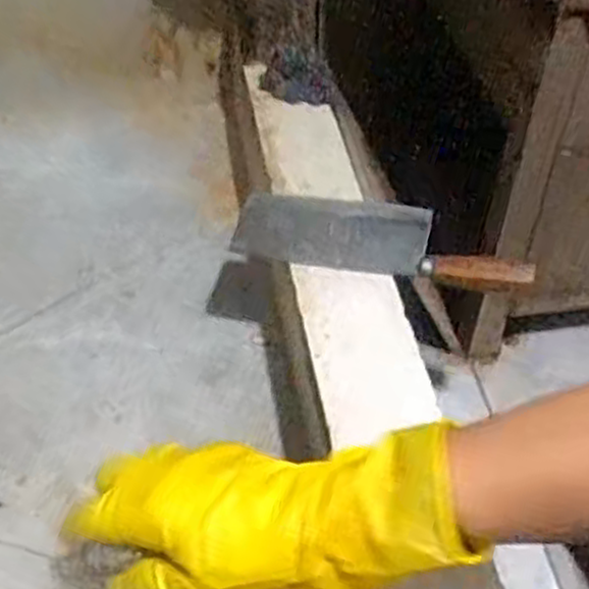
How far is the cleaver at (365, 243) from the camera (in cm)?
77.0
